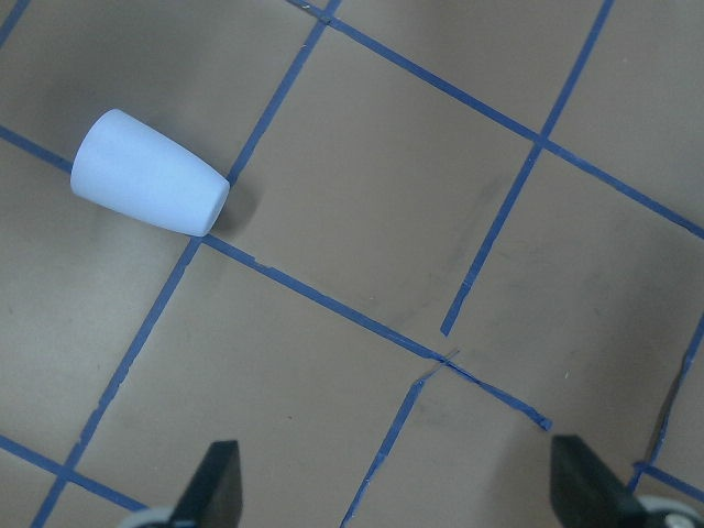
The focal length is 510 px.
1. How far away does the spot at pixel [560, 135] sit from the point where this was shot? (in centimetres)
I'd estimate 50.8 centimetres.
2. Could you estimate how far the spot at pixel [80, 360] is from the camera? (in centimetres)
Maybe 44.9 centimetres.
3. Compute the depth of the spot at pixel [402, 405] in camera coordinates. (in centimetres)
Its depth is about 47.8 centimetres.
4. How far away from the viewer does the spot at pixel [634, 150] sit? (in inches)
It's about 20.3 inches away.
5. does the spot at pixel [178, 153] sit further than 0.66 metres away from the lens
No.
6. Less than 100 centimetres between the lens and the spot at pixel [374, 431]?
Yes.
